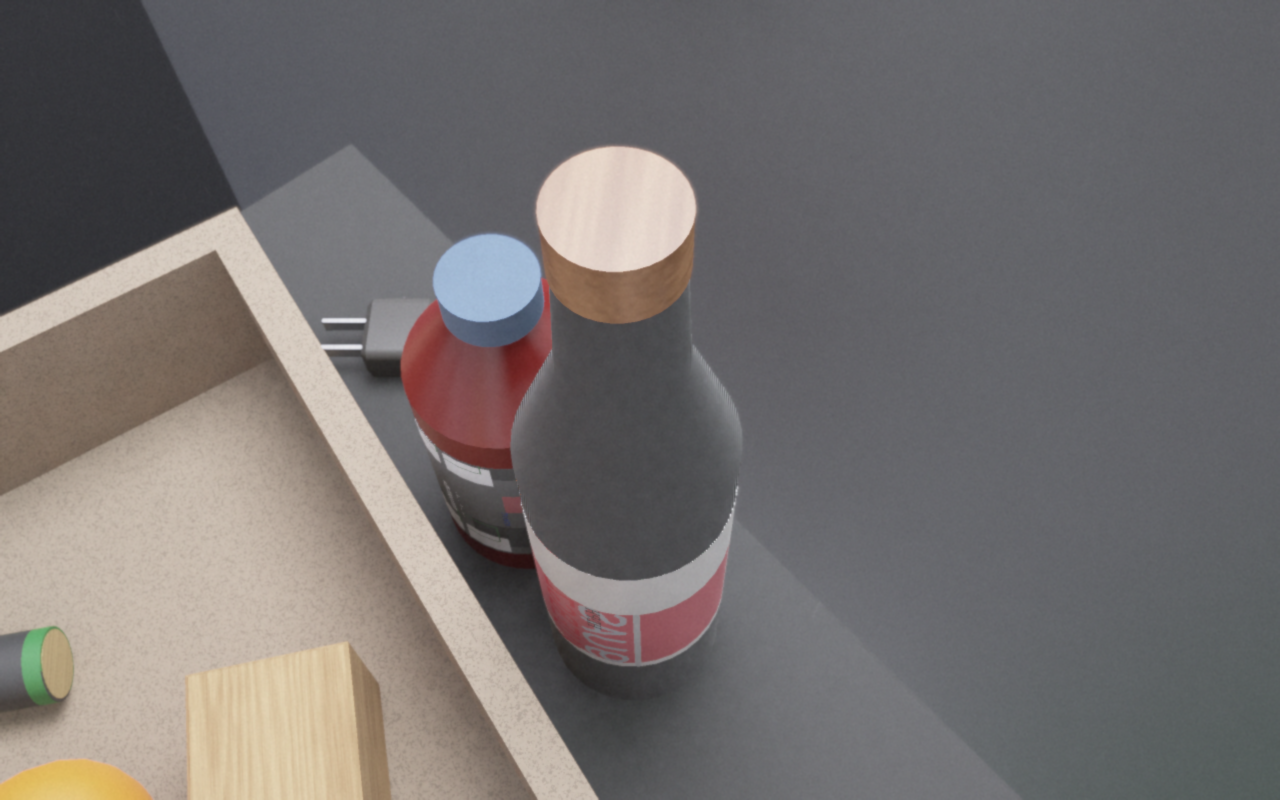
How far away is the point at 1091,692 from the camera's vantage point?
3.789ft

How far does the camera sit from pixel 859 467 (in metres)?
1.283

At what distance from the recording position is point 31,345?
1.296 ft

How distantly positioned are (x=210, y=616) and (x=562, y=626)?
14.1 cm

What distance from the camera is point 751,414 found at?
131.8 centimetres

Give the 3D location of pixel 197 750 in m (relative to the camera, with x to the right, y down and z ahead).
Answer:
(-0.132, 0.104, 0.344)

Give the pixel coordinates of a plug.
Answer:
(379,334)

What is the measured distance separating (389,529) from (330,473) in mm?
100

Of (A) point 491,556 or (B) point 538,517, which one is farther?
(A) point 491,556

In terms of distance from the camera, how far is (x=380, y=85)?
1581 mm

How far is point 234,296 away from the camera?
0.433 metres

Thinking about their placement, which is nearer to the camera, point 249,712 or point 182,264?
point 249,712

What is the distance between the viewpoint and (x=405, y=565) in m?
0.349

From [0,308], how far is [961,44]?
1.267 metres

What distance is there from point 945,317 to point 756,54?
0.485m

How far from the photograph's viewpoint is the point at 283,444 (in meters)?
0.452

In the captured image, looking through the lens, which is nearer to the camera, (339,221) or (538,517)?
(538,517)

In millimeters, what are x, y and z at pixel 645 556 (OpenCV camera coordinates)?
(1, 39, 290)
